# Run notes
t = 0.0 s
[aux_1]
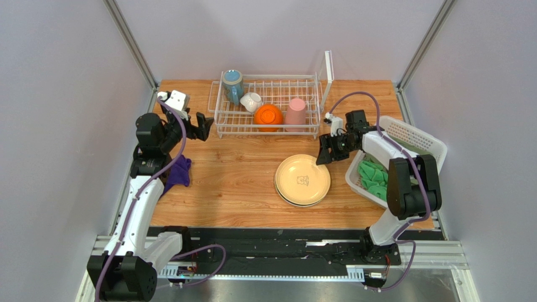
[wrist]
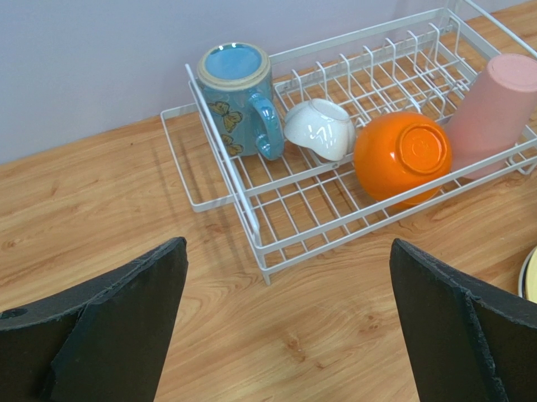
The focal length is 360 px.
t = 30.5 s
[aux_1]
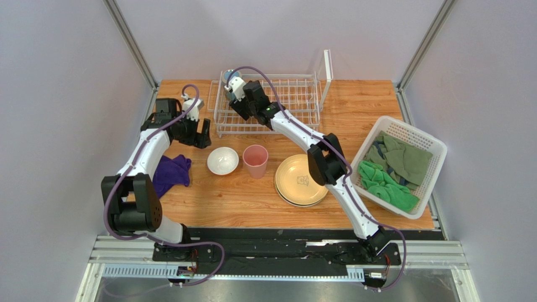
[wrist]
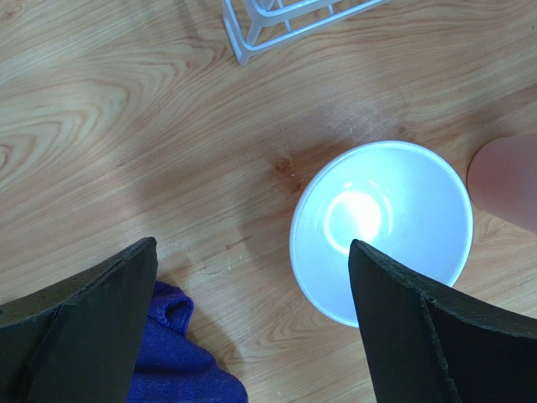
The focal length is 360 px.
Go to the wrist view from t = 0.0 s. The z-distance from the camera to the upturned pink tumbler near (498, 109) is 14.2in.
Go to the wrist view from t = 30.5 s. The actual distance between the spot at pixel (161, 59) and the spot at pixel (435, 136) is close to 8.1in.
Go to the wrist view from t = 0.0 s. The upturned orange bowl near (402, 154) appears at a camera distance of 14.9in.
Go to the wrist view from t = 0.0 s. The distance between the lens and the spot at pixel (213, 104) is 16.5in.
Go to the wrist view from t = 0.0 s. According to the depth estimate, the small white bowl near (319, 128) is 16.7in from the camera.
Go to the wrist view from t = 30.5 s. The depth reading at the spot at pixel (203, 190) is 10.1in.
